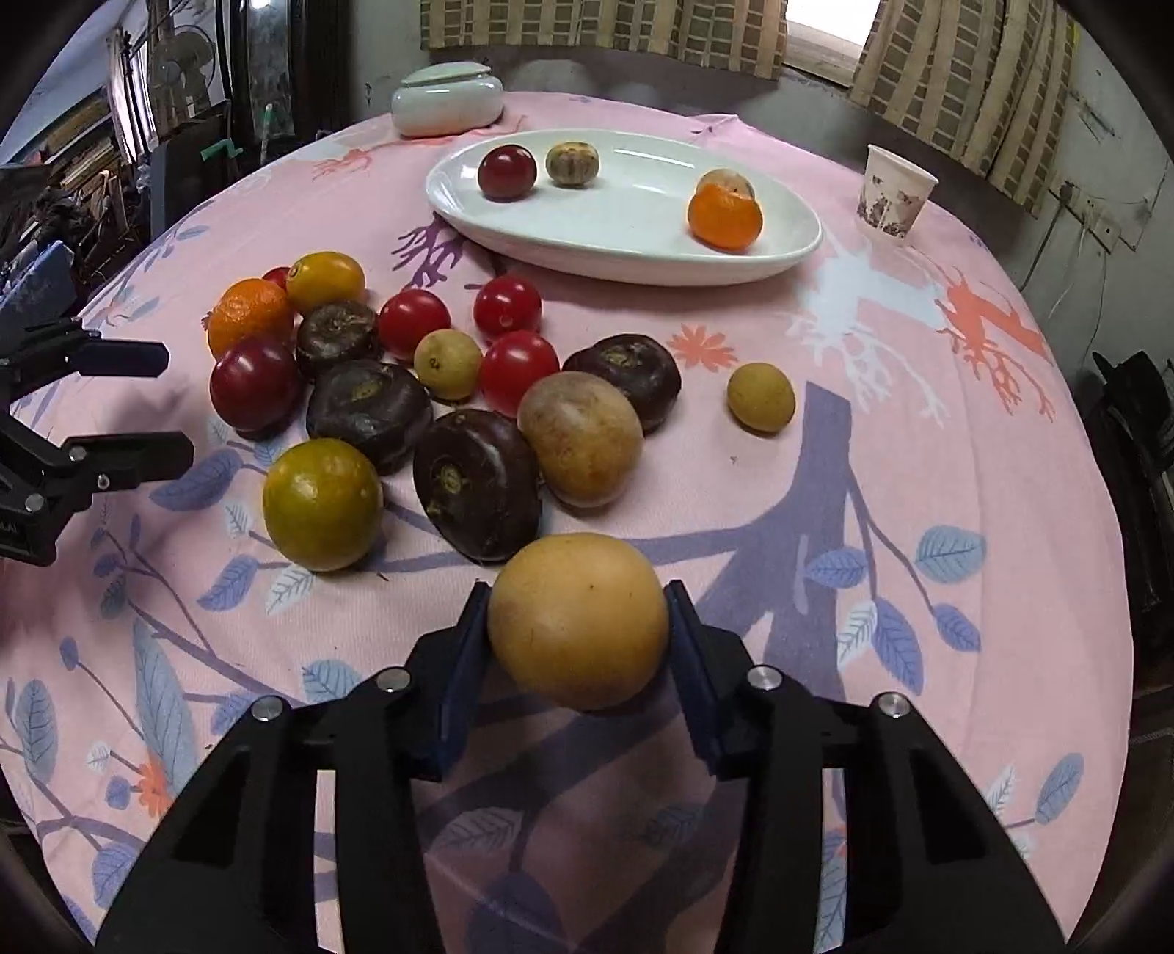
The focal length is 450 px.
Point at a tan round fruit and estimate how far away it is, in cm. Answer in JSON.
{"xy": [577, 607], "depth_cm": 9.5}
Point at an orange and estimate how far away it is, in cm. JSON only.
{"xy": [727, 220], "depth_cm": 21.3}
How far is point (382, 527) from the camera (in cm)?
13.5
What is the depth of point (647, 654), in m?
0.097
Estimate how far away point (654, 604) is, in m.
0.102
